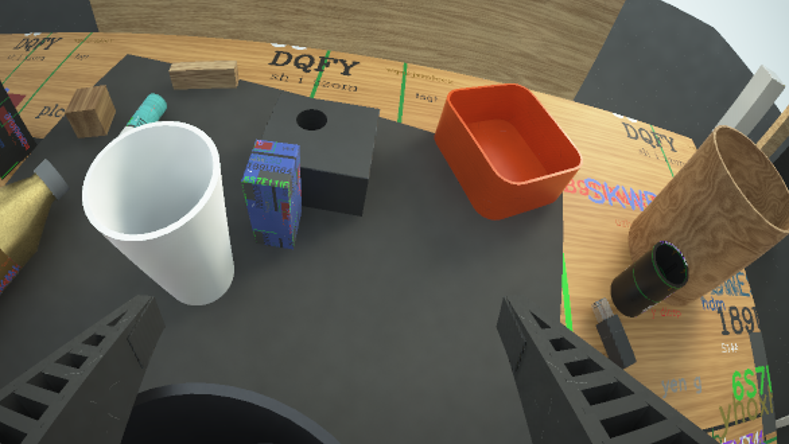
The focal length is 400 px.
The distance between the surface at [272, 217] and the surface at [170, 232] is 3 inches.
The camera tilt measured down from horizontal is 56 degrees.
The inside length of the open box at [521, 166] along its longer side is 4 inches.
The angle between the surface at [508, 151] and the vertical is 90 degrees.
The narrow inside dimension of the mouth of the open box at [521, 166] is 3 inches.
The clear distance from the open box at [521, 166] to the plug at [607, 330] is 4 inches.
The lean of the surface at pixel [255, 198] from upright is 0 degrees.
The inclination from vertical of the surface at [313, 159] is 90 degrees.
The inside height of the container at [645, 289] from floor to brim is 2 inches.
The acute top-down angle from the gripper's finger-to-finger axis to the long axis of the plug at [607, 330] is 78 degrees.
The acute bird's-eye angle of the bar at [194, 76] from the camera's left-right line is 7 degrees.
